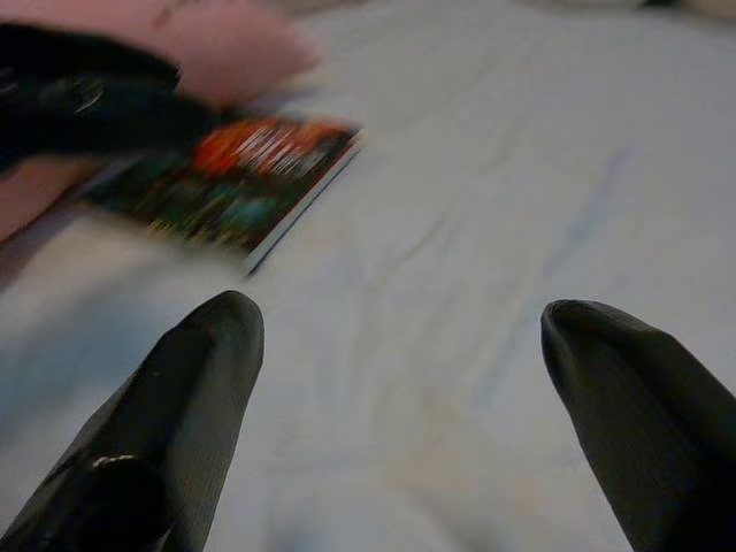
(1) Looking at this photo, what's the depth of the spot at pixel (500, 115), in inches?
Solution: 18.6 in
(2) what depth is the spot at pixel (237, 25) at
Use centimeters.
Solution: 40.1 cm
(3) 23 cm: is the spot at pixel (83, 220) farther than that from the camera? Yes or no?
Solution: Yes
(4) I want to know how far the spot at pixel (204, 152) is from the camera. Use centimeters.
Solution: 38.4 cm
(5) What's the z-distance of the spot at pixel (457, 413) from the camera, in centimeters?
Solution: 22.5 cm
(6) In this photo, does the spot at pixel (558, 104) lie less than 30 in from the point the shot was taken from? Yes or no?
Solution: Yes
